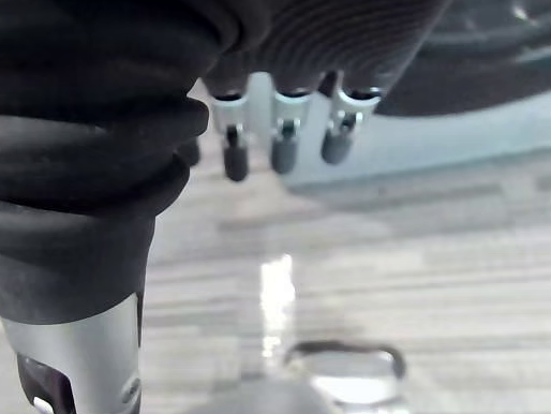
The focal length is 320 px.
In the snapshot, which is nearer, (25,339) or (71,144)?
(71,144)

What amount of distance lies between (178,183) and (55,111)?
24 mm

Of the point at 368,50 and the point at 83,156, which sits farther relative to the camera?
the point at 368,50

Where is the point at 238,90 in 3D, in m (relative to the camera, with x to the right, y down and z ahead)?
(-0.012, -0.038, 0.105)

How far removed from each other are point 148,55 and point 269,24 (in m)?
0.026

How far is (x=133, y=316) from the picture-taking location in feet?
0.252

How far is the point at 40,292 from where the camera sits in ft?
0.194

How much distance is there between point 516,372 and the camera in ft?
0.641

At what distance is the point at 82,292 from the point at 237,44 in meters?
0.056

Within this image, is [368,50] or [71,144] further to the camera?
[368,50]

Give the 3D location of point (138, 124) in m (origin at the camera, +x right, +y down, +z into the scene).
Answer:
(-0.021, -0.013, 0.049)

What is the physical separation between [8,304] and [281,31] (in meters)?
0.079

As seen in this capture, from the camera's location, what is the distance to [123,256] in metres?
0.063

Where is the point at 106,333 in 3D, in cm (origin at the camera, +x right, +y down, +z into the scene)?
(-3.8, 2.8, 7.1)

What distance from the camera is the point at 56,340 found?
0.066m

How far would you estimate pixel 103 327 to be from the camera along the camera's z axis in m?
0.070

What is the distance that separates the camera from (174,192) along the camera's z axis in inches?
2.51

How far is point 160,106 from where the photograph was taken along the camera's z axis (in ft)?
0.170

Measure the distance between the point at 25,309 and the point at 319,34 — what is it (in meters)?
0.084

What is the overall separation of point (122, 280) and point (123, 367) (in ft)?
0.099

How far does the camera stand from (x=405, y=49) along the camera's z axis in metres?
0.080
